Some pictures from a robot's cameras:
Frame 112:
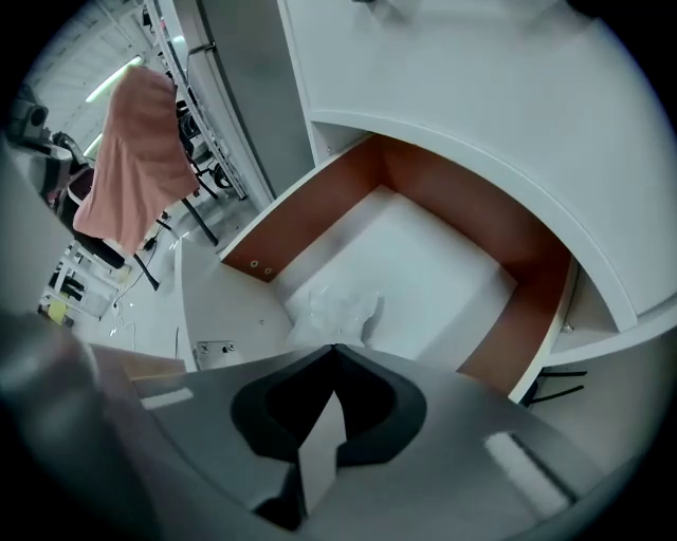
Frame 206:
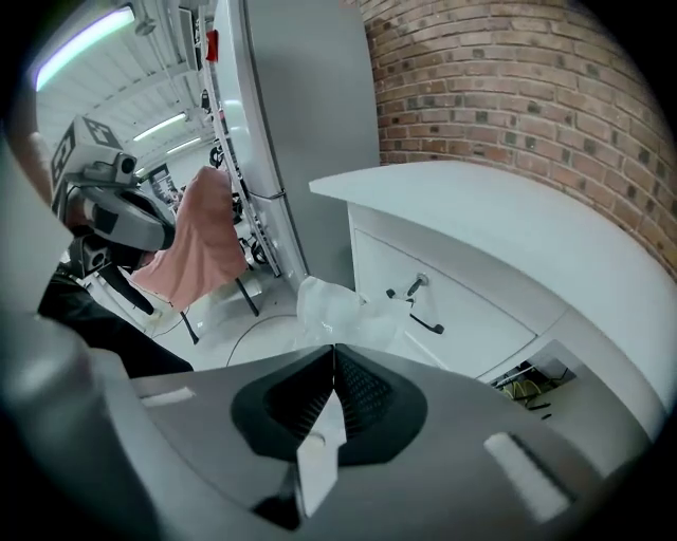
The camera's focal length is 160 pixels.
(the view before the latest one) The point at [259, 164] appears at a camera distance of 414 mm.
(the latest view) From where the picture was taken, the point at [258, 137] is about 360 mm away.
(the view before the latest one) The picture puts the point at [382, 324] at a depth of 207 mm.
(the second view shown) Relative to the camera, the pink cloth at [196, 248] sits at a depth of 613 mm.
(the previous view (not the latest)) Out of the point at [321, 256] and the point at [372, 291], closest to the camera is the point at [372, 291].
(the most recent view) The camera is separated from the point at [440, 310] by 199 mm.
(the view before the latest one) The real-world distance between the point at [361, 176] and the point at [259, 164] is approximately 371 mm.
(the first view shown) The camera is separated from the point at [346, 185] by 237 mm.
